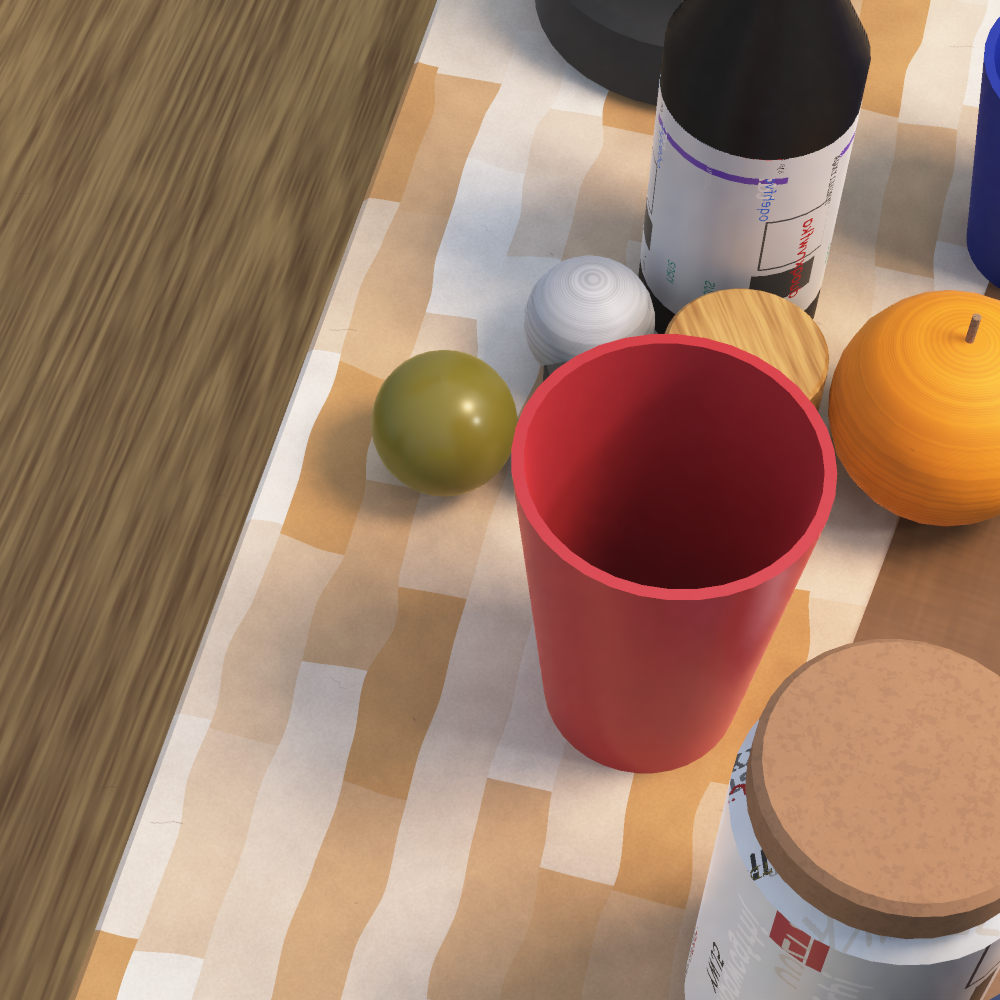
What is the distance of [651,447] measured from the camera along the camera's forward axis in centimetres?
56.6

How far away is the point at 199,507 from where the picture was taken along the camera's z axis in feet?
4.916

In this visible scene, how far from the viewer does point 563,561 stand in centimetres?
50.0

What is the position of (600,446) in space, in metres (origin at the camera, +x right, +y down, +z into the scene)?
(0.026, -0.014, 0.560)

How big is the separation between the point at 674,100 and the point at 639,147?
123 millimetres

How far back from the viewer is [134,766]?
138.5cm

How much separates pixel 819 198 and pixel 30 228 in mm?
1121

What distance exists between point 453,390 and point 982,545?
0.163 metres

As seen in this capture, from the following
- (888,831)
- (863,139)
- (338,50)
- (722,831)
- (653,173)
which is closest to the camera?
(888,831)

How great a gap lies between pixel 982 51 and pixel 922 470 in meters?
0.220

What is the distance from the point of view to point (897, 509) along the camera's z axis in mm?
616

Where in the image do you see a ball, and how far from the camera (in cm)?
(585, 308), 63.5 cm

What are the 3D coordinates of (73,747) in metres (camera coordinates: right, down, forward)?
(-0.275, 0.160, 1.392)

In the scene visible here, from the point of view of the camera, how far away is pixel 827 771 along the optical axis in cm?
44.4

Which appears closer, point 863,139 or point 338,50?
point 863,139

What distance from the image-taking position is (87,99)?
1.716 metres

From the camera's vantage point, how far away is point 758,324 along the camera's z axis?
62.7cm

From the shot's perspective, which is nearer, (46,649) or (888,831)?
(888,831)
